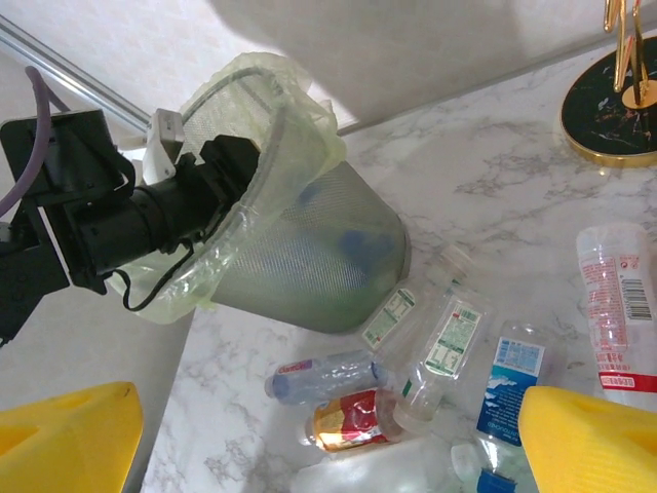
1. Suppose the fingertips of the gripper sit at the origin. Along the camera axes, x forward, y left, z up, where is the blue label, in cm?
[27.4, -17.2, -7.1]
2. Position of the bottle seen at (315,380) w.r.t. the fingertips, camera axes x forward, y left, z up, in cm.
[42.6, 1.7, -13.2]
